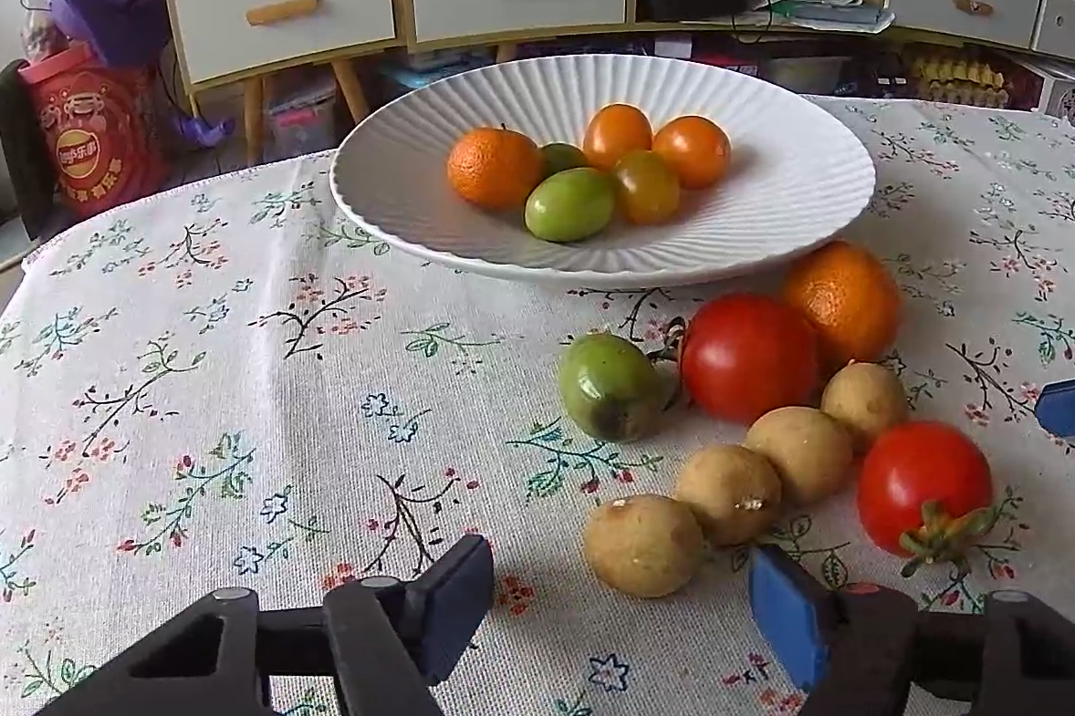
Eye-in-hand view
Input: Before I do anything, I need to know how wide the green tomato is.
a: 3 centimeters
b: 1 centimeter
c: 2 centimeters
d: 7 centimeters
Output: a
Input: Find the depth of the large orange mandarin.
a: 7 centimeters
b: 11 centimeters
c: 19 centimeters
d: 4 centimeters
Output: c
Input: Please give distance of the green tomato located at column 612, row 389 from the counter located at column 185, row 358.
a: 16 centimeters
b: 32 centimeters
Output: a
